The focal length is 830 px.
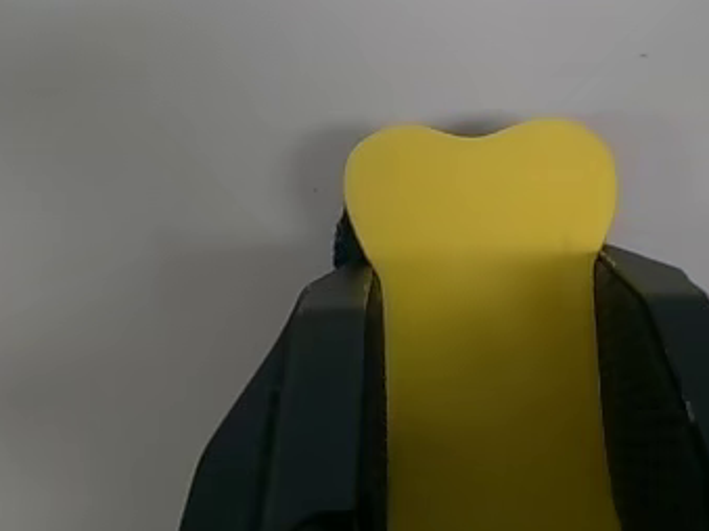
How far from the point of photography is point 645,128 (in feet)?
0.390

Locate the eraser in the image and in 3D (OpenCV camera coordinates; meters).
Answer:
(482, 231), at (0.015, -0.004, 0.094)

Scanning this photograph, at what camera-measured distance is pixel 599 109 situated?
0.394 feet

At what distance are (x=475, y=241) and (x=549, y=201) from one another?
0.010 m

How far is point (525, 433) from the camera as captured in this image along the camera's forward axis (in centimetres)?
8.9

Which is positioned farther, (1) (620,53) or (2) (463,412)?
(1) (620,53)

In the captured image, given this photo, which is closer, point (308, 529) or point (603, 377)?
point (308, 529)

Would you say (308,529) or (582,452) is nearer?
(308,529)

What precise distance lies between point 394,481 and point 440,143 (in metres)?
0.039

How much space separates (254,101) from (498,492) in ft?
0.224

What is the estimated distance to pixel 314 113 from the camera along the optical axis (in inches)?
4.87

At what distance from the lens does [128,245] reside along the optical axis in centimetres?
12.0

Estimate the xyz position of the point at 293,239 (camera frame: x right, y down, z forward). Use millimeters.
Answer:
(-9, -4, 119)

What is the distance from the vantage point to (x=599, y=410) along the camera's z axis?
89 millimetres

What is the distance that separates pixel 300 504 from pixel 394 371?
2.8cm

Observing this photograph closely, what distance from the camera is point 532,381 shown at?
0.090m

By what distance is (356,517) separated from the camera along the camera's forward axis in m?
0.063

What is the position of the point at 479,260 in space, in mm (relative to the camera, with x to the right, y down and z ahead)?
(14, -1, 93)
